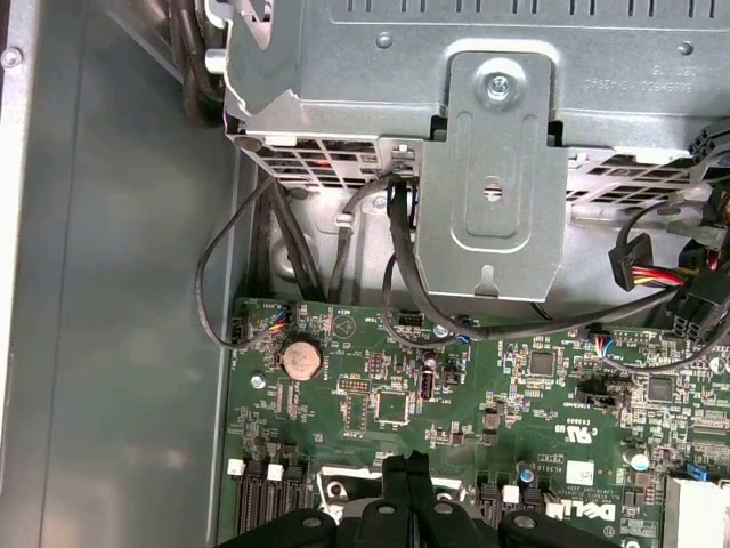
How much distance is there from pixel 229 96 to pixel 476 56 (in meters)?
0.09

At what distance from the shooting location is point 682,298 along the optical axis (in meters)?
0.15

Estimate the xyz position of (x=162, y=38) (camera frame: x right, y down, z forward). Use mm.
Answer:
(-72, -87, 160)

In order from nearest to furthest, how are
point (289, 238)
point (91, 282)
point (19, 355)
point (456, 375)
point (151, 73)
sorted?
point (19, 355) → point (91, 282) → point (151, 73) → point (456, 375) → point (289, 238)

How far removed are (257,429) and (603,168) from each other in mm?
206

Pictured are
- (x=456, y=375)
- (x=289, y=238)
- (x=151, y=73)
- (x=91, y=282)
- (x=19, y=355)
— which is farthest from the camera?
(x=289, y=238)

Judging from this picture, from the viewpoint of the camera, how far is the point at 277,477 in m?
0.22

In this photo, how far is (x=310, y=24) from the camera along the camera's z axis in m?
0.16

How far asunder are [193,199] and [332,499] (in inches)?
6.45

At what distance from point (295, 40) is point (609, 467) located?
238 mm

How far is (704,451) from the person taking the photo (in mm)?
220

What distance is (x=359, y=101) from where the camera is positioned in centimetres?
15.8

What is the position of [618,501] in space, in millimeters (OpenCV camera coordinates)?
(127, 110, 223)

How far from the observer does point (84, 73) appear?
12.7 cm

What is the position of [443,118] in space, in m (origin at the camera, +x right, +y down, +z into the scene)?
(0.028, -0.057, 0.158)

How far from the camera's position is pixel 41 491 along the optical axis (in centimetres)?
12.2

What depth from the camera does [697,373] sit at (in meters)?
0.22

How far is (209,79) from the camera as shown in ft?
0.52

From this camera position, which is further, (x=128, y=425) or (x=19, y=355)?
(x=128, y=425)

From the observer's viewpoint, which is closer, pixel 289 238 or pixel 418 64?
pixel 418 64

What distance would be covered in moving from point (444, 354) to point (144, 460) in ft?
0.47

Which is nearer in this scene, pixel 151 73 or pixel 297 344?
pixel 151 73

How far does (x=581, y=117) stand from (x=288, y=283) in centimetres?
16.8
